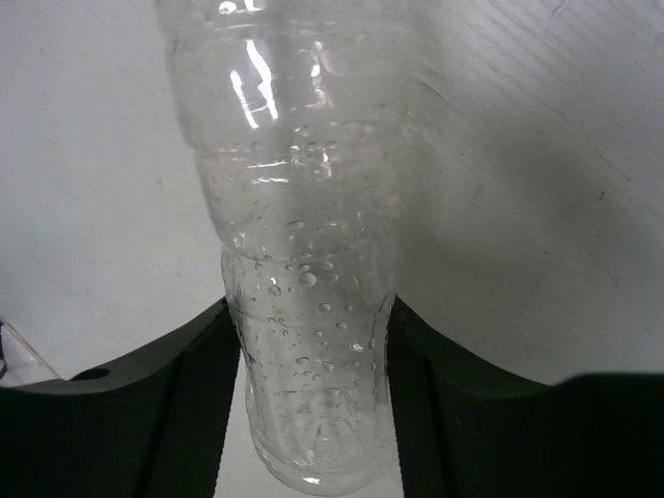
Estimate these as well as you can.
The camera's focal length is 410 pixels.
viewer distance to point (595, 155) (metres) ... 0.109
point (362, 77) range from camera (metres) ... 0.117
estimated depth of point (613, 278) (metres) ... 0.121
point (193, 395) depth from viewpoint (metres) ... 0.095
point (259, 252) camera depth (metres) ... 0.117
